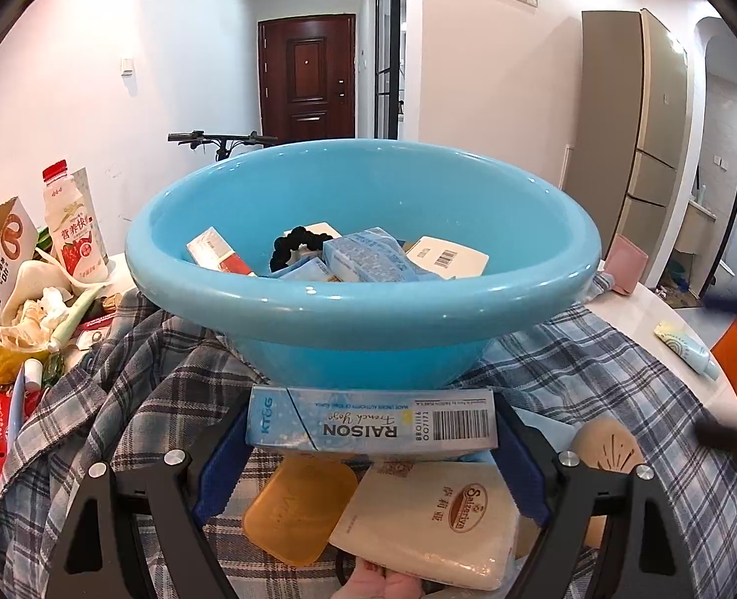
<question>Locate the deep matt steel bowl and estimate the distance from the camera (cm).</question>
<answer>I'd need a view that shows the deep matt steel bowl, and this one doesn't.</answer>
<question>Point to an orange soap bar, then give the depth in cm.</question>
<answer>(299, 507), 11.5 centimeters</answer>
